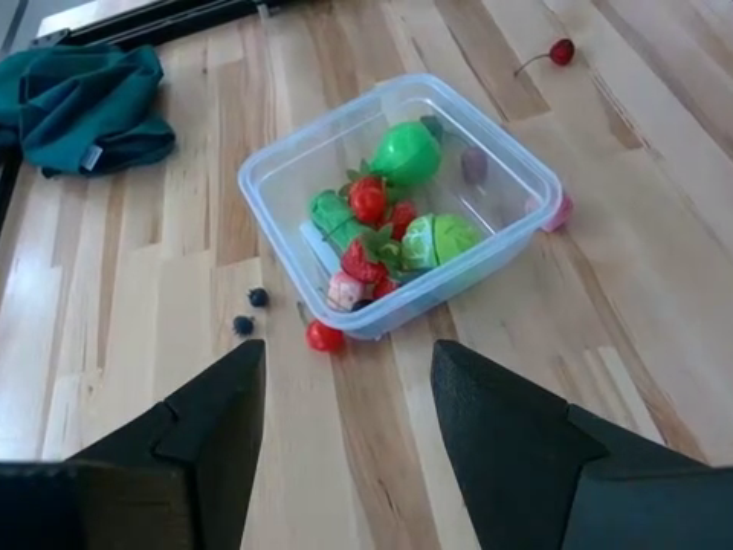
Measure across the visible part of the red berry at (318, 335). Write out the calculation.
Physical size ≈ 2.8 cm
Edge pixels: (305, 330), (343, 347)
Apparent size = √((343 − 305)² + (347 − 330)²) = 42 px
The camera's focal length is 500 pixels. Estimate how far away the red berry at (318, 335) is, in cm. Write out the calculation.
Depth = focal length × physical size ÷ apparent size = 500 × 2.8 ÷ 42 = 33.3 cm
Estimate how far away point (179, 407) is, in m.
0.072
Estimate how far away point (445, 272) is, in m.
0.286
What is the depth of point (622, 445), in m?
0.062
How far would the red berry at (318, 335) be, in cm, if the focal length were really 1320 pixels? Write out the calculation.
Depth = focal length × physical size ÷ apparent size = 1320 × 2.8 ÷ 42 = 88.0 cm
